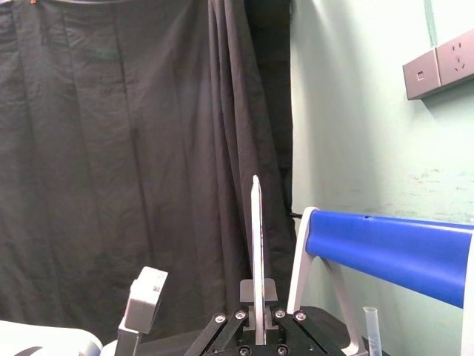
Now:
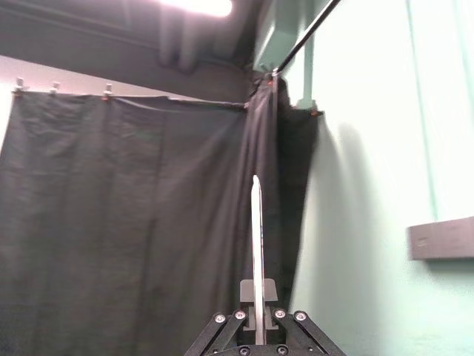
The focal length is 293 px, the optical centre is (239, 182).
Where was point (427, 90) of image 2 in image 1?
out of view
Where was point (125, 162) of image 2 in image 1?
[84, 75]
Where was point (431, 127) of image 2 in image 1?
out of view
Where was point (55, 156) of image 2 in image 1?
[3, 85]
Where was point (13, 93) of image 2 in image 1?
out of view
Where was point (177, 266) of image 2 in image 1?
[171, 171]
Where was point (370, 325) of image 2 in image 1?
[371, 181]
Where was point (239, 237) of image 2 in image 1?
[226, 125]
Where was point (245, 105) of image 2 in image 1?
out of view
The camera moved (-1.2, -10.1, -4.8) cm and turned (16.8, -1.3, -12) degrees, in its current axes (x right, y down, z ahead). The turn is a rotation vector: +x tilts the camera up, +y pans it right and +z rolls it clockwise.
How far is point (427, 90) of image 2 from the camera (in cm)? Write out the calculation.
Same point in image 1: out of view, so can't triangulate
Depth by eye ≈ 81.9 cm
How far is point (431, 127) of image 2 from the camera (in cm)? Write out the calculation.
Same point in image 1: out of view, so can't triangulate
Depth by eye ≈ 78.7 cm
